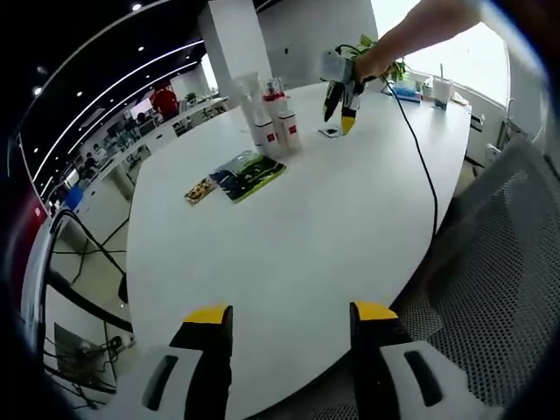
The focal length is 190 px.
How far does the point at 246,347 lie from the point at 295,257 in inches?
4.26

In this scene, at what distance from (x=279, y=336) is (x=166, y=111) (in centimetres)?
416.1

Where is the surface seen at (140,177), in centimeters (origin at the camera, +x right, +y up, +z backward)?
(-57.9, 17.3, -53.7)

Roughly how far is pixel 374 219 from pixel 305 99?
0.768 m

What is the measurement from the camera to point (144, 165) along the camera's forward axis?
2.067ft

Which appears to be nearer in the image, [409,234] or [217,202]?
[409,234]

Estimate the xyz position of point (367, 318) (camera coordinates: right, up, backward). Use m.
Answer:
(0.041, -0.050, -0.079)

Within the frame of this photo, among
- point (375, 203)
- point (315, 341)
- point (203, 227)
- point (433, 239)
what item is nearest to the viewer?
point (315, 341)

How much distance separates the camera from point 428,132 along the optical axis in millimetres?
358

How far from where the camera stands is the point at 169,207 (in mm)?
319

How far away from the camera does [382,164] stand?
0.285 metres

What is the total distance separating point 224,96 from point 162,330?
3144 millimetres

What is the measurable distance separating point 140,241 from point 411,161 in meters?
0.538

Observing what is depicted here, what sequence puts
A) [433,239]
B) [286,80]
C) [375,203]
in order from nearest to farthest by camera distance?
[433,239] < [375,203] < [286,80]

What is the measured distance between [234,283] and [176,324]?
0.301ft

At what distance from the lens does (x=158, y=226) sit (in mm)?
286

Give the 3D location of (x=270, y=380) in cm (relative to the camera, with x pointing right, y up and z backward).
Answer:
(-1.5, -13.8, -11.6)

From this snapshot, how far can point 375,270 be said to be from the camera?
169 mm

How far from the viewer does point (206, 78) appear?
3.860 metres

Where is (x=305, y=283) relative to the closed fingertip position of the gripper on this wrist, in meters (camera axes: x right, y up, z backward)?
(0.020, -0.011, -0.051)

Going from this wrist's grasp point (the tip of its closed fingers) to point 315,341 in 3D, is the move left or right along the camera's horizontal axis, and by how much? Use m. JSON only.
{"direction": "right", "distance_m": 0.026}

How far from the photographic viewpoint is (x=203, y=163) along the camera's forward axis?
1.389ft

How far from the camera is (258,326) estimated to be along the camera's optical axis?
0.153 metres

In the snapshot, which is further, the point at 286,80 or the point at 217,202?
the point at 286,80

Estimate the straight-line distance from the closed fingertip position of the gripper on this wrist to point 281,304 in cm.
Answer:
5.1

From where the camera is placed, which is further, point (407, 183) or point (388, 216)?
point (407, 183)

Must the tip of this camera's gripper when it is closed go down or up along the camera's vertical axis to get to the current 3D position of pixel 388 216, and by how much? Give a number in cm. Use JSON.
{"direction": "up", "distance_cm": 5.7}
